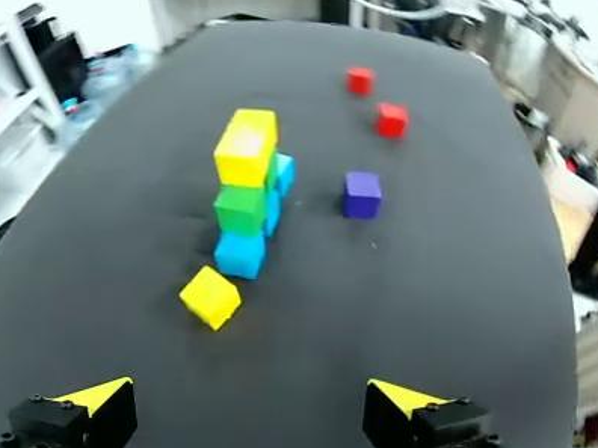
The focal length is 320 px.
- the spot at pixel (91,189) depth from viewpoint (cm): 32.5
- closer one (the spot at pixel (409,352), the spot at pixel (210,202)): spot at pixel (409,352)
- range to the spot at pixel (200,192) (cm): 31.5
